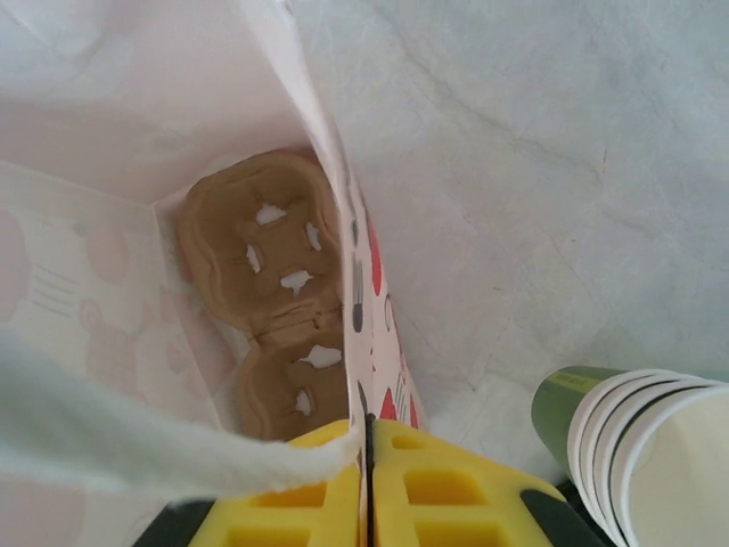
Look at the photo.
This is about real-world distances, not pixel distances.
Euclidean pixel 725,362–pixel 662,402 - 19.8 centimeters
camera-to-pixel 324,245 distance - 30.1 centimeters
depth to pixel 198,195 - 27.5 centimeters
